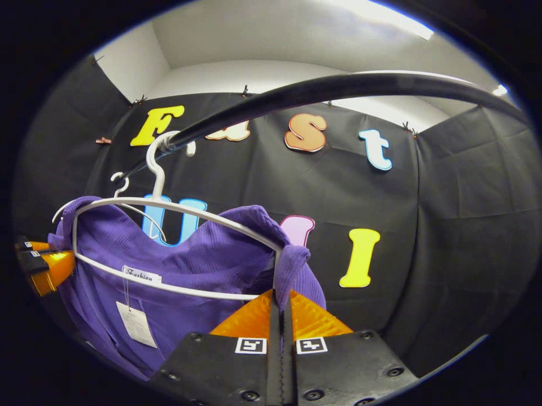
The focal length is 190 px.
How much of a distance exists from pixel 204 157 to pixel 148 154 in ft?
2.097

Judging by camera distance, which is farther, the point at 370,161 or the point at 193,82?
the point at 193,82

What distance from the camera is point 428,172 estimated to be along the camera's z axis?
0.728 m

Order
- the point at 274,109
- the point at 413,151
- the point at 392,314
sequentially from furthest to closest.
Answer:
the point at 413,151 > the point at 392,314 > the point at 274,109

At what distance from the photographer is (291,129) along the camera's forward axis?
802 millimetres

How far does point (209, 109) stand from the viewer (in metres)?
0.821

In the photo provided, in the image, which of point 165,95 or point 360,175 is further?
point 165,95

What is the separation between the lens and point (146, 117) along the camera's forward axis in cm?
78.2

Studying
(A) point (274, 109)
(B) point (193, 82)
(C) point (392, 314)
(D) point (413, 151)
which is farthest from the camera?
(B) point (193, 82)

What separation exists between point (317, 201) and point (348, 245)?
25.0 cm

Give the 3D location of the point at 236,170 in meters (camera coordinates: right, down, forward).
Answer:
(-0.150, -0.159, 0.756)

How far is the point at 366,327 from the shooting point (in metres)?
0.564

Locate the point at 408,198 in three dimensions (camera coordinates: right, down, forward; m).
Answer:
(0.723, -0.031, 0.750)

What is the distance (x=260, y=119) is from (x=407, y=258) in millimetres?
1085

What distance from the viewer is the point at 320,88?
7.6cm

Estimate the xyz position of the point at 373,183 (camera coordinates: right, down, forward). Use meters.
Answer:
(0.487, -0.109, 0.756)

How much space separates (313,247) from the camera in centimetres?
67.1

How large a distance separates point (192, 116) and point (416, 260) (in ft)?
4.739

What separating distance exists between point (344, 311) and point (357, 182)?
0.661 metres

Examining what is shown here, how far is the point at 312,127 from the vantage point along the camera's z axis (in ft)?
2.659

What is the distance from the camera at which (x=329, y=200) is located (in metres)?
0.731

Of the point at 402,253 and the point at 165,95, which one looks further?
the point at 165,95

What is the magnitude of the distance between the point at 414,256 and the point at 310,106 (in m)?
1.075
